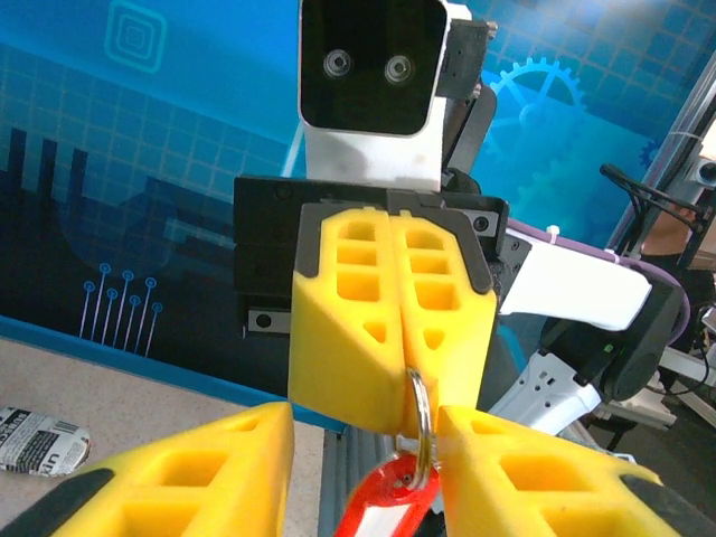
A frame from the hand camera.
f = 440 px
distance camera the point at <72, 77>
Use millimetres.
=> 592 mm.
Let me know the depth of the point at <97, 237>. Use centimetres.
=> 66.7 cm.
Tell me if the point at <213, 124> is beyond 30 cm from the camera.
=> Yes.
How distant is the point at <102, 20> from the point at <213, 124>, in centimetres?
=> 18.7 cm.
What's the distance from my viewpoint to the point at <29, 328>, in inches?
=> 27.7 in.
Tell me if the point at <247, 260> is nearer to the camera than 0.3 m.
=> Yes.
